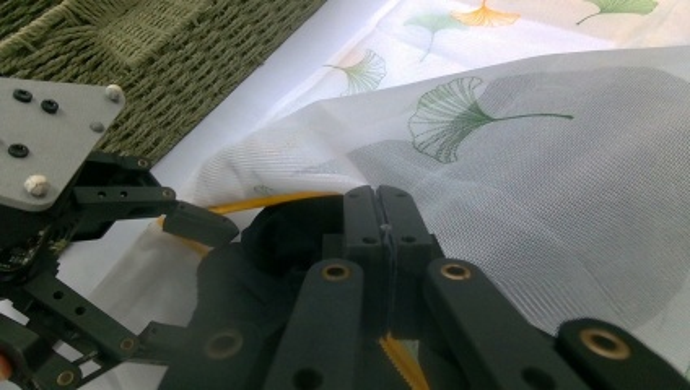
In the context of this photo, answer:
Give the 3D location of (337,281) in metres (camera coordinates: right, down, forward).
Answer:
(-0.001, 0.017, 0.069)

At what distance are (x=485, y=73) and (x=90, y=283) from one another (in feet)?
1.096

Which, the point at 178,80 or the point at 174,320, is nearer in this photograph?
the point at 174,320

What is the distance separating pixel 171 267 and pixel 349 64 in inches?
8.53

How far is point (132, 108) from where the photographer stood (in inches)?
10.54

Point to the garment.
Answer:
(285,236)

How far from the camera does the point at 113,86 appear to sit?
0.442 ft

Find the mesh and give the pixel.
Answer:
[528, 163]

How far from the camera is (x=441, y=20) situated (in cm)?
31.1

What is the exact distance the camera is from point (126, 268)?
10.10 inches

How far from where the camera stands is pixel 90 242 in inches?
10.91

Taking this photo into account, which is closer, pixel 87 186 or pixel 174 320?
pixel 87 186

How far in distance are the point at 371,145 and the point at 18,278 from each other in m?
0.200

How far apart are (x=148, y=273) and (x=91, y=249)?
6.4 cm

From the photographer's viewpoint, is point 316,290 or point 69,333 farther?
point 69,333

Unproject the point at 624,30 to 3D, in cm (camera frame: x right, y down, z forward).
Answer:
(21.0, -12.4, 26.3)

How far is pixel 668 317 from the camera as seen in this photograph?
169 millimetres

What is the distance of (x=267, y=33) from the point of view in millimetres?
327

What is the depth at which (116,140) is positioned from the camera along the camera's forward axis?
0.268 meters
